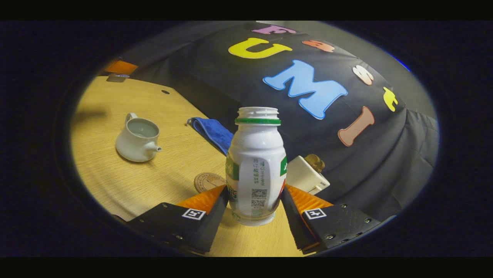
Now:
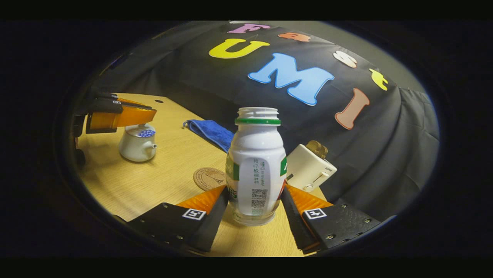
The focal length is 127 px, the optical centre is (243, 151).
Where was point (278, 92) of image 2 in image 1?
[289, 101]
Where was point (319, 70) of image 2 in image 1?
[334, 84]
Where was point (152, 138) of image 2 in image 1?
[155, 137]
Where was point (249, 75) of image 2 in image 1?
[264, 79]
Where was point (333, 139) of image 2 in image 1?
[331, 154]
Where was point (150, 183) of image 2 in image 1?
[149, 186]
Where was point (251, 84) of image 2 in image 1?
[264, 89]
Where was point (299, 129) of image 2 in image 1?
[302, 141]
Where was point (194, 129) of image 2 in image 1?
[197, 128]
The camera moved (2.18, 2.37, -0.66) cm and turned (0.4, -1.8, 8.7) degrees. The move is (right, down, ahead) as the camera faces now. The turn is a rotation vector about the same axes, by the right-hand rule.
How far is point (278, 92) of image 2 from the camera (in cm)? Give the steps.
Match in image 1: (289, 101)
Lens distortion: too large to triangulate
Depth by eye ≈ 51.0 cm
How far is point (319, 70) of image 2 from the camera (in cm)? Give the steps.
Match in image 1: (334, 84)
Lens distortion: too large to triangulate
Depth by eye ≈ 41.2 cm
